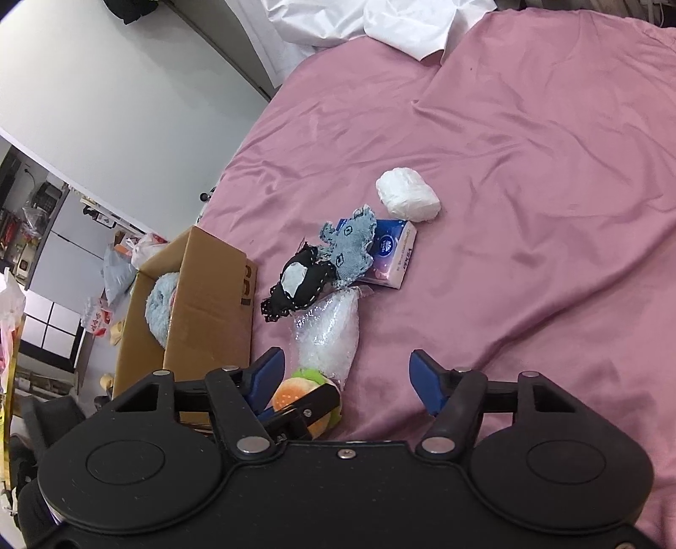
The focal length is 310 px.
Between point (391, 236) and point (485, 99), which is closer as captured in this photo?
point (391, 236)

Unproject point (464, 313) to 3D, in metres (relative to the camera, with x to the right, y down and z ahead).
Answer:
(0.080, 0.024, 0.203)

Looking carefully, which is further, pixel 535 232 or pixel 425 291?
pixel 425 291

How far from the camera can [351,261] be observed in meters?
0.231

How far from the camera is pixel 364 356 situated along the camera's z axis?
237mm

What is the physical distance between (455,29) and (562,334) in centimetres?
40.8

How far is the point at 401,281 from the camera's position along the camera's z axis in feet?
0.793

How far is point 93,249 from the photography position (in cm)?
185.0

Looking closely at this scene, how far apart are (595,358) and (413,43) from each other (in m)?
0.434

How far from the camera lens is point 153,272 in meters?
0.364

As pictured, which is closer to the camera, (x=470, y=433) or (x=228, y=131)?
(x=470, y=433)

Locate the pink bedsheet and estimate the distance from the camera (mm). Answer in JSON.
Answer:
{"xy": [528, 169], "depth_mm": 213}

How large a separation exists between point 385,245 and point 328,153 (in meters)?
0.192

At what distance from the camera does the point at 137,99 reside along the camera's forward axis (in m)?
0.998

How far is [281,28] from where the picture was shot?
0.524 meters

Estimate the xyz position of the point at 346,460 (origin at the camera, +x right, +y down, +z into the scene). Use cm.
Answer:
(0.0, 3.5, 5.4)

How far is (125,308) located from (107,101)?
1.368 m

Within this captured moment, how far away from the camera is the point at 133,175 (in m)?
1.102
